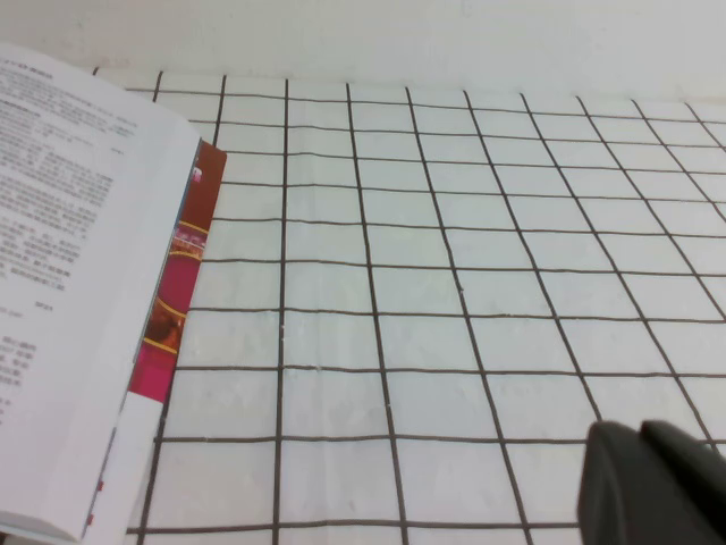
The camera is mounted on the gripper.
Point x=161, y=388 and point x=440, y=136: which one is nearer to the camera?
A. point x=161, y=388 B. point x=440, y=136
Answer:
A.
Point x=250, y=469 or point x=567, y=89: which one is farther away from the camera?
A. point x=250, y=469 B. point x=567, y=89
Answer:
B.
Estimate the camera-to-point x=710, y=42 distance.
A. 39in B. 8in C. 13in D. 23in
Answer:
D.
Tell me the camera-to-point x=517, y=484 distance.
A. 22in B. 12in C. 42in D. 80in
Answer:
B.
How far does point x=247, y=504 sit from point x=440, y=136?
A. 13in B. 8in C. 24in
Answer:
A.
